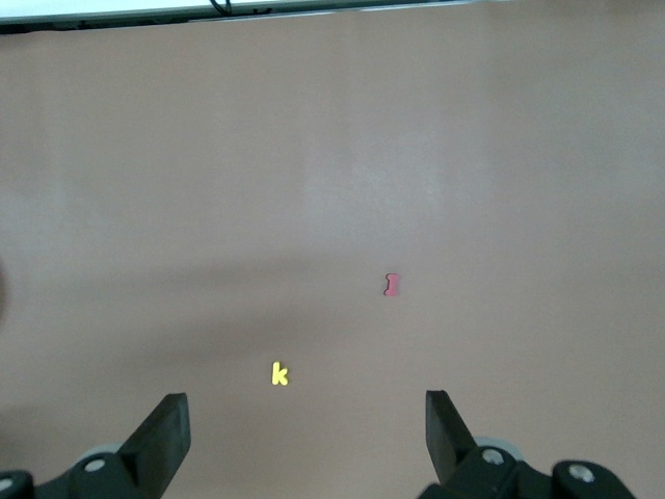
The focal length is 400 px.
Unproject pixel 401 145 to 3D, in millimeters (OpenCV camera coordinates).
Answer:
(97, -153, 580)

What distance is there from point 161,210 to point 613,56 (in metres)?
0.694

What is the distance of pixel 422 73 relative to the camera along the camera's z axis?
57.4 centimetres

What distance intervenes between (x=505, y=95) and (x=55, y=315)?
727 millimetres

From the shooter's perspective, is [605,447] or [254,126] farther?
[605,447]

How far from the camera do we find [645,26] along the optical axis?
58.2 centimetres

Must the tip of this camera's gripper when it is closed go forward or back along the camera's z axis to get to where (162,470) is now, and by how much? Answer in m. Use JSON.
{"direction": "back", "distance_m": 0.038}

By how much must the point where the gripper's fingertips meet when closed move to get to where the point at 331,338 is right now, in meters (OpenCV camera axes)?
(0.007, 0.069, 0.431)

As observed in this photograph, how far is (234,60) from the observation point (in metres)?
0.563

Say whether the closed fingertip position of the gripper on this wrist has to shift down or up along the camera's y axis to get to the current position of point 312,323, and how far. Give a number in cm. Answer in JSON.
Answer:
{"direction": "down", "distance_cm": 4.7}

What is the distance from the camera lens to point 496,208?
59.1cm

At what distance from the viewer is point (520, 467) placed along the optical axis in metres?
0.101

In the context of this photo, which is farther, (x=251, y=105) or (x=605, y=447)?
(x=605, y=447)

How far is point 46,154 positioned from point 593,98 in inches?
31.22

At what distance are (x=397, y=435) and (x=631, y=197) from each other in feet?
1.650

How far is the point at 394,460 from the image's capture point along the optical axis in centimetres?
61.1

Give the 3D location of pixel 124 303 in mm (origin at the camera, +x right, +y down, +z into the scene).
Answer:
(-305, 75, 579)

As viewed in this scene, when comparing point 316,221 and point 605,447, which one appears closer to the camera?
point 316,221

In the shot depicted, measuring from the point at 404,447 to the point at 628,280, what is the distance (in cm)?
42.6

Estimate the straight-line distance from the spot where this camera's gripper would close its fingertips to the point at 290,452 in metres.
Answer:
0.507

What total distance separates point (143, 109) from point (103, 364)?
0.372m

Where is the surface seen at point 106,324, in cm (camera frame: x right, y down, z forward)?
(-33.2, 10.7, 58.1)

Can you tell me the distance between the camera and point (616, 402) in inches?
24.38

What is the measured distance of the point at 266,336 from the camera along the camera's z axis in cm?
59.1

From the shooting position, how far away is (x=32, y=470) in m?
0.589
